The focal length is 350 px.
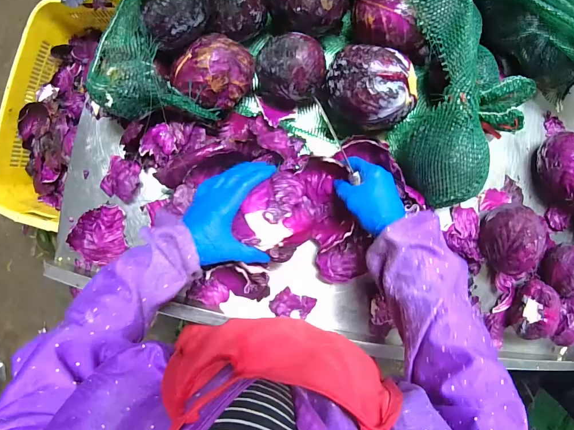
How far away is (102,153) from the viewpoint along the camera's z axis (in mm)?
493

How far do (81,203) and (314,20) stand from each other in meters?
0.447

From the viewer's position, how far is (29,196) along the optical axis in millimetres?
780

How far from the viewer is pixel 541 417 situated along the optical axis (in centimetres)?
124.2

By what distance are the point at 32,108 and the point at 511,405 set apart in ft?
3.825

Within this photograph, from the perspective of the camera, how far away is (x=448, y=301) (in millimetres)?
336

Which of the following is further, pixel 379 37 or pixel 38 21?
pixel 38 21

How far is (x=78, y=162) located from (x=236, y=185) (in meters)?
0.284

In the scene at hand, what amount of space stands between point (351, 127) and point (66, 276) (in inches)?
19.12

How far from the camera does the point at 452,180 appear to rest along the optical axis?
16.43 inches

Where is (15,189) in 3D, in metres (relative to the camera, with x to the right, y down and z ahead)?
(-0.771, -0.083, 0.782)

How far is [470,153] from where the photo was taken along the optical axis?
1.314 feet

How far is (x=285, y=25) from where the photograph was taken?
463 millimetres

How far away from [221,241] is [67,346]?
21.5 centimetres

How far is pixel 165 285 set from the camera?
35.7 cm

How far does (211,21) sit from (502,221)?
516mm

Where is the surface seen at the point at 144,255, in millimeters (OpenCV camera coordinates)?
(-152, 42, 352)

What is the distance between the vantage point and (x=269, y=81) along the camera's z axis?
1.493ft

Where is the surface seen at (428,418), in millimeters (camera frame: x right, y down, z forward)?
(108, 153, 220)
